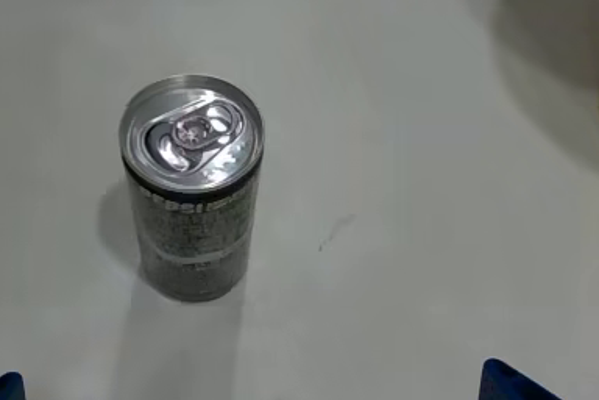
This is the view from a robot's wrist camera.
Input: Does the can measure wider than 2.2 centimetres across?
Output: Yes.
